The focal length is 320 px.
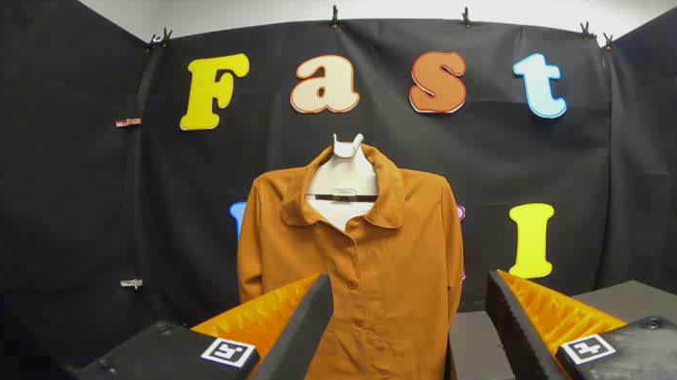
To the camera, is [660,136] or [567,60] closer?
[660,136]

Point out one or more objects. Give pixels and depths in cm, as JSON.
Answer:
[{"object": "orange buttoned shirt", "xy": [366, 267], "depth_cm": 56.9}, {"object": "white mannequin torso", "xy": [344, 176], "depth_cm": 60.5}]

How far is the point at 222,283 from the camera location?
101.3 centimetres

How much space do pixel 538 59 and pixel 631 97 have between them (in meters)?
0.426

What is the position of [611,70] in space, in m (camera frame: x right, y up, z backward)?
(1.065, 0.519, -0.813)

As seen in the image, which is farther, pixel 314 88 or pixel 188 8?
pixel 188 8

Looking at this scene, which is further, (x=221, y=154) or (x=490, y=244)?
(x=221, y=154)

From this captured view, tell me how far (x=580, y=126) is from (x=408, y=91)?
25.55 inches

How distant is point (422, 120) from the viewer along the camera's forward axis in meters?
0.960

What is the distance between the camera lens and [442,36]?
959mm

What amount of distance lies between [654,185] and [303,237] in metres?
1.119

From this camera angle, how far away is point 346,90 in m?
0.995

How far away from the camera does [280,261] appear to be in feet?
1.951

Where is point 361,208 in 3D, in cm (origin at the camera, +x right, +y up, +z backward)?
(4.1, -3.9, -57.9)

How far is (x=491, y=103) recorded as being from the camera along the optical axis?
0.917 m

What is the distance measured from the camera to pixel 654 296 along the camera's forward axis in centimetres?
40.6

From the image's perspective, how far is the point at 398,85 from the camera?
978 mm

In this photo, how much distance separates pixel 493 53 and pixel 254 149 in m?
0.923
